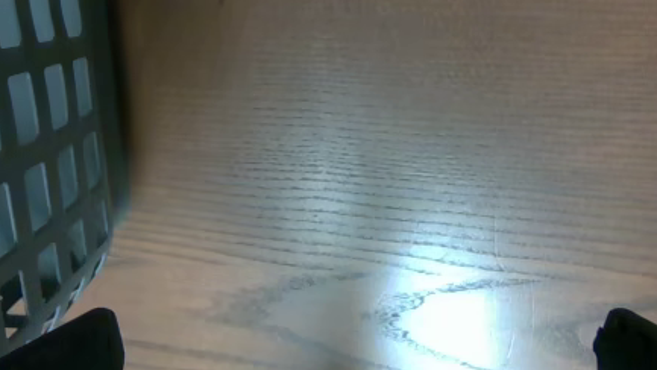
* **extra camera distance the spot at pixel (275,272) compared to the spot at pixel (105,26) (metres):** 0.046
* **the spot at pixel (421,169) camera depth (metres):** 0.277
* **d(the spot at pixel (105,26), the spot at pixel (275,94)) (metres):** 0.098
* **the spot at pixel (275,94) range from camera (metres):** 0.274
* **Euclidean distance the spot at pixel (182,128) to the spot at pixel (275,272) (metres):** 0.105
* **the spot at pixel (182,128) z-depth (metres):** 0.288
